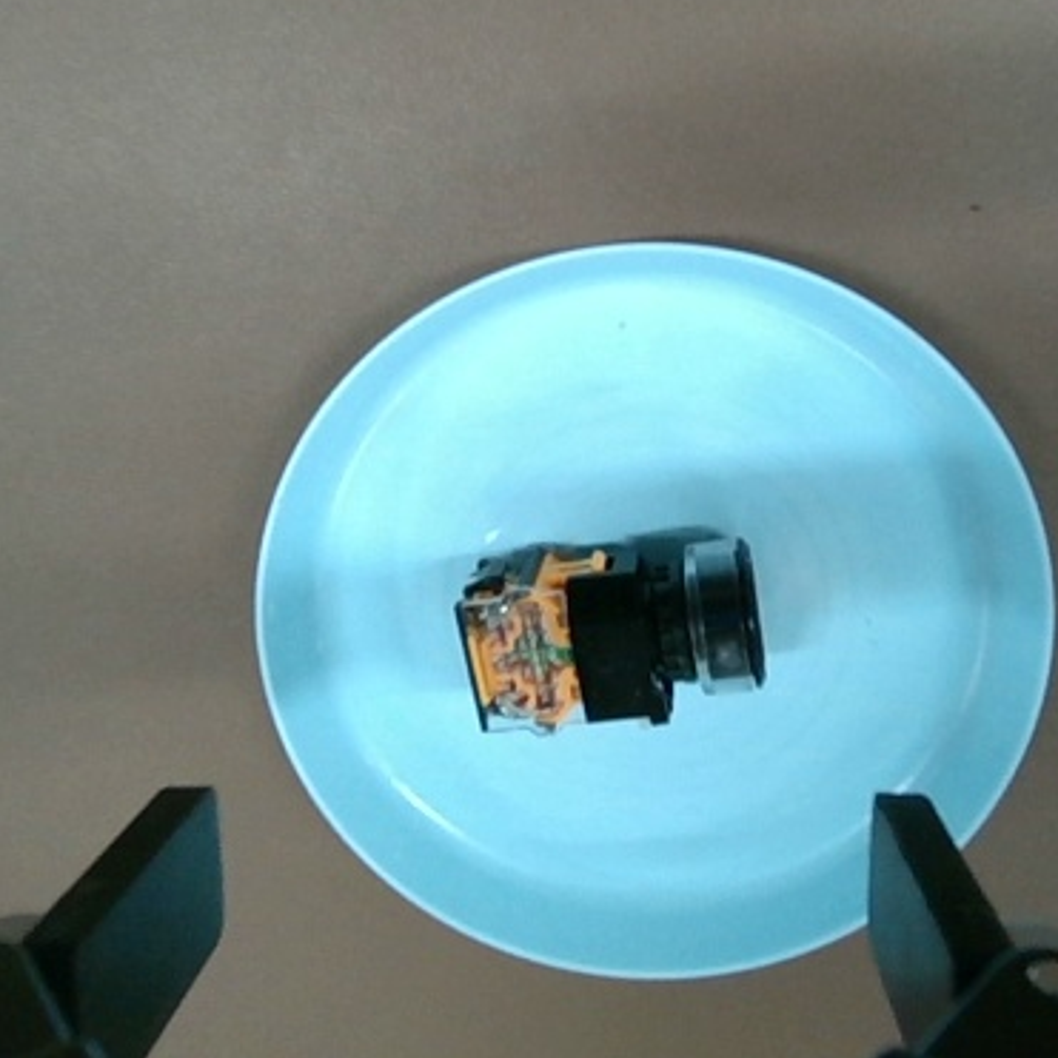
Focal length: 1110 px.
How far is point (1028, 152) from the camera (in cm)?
24.7
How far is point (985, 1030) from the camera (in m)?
0.096
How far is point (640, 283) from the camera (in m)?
0.246
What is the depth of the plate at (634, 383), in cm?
26.8
